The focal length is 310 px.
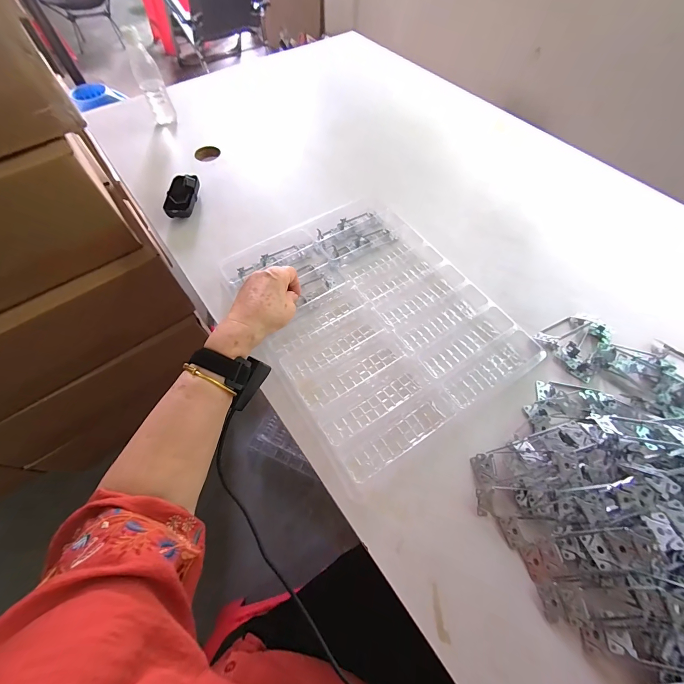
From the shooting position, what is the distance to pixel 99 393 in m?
1.014

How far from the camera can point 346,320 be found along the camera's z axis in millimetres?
496

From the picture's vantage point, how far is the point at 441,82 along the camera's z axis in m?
0.865

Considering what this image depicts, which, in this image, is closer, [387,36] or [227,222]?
[227,222]

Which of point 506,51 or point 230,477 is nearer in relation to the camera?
point 230,477

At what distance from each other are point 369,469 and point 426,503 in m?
0.079

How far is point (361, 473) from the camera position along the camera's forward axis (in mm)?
397

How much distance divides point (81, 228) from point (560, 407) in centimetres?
87.8

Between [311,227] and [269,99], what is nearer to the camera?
[311,227]

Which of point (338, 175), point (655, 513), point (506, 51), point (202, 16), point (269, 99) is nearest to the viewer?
point (655, 513)

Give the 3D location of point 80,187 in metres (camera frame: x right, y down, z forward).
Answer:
(-0.459, -0.271, 0.548)

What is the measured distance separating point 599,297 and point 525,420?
26.5 centimetres

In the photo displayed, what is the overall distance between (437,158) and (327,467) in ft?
2.469

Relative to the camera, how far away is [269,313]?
1.243ft

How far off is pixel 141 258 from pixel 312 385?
0.531m

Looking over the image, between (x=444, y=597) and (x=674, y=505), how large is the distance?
0.263 meters

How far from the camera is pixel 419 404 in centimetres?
44.2

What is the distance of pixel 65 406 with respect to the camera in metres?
0.957

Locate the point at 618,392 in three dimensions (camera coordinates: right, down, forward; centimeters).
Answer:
(39.9, 7.2, 45.0)

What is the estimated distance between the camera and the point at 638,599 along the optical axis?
314mm

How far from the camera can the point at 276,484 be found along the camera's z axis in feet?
3.390

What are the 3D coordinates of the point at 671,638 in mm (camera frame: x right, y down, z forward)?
(322, 289, 305)

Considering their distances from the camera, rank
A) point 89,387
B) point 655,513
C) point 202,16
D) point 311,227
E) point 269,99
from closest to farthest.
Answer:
point 655,513, point 311,227, point 269,99, point 89,387, point 202,16
